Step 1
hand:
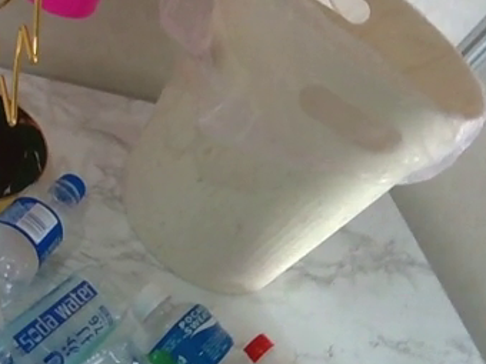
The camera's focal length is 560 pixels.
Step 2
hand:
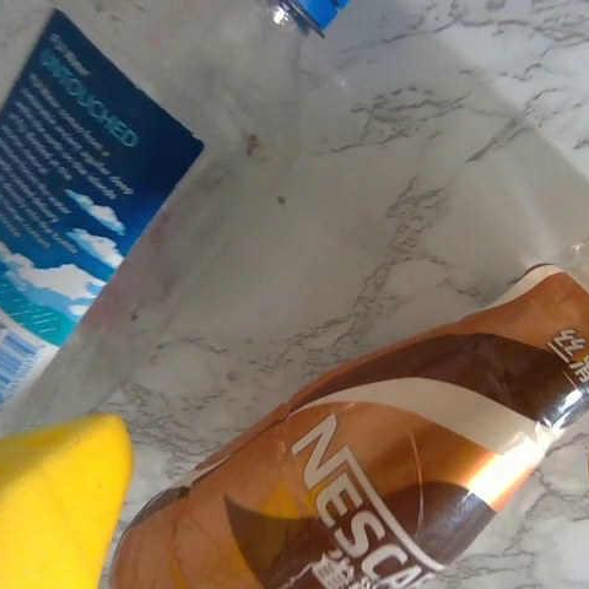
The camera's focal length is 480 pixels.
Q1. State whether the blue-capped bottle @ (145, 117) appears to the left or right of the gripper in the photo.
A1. left

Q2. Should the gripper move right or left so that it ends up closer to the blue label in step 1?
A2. left

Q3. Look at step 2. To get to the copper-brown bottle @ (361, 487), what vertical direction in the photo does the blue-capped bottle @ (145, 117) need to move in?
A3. down

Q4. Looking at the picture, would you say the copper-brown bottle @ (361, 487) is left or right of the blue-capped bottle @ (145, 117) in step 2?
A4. right

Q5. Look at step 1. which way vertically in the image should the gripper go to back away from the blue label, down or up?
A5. up

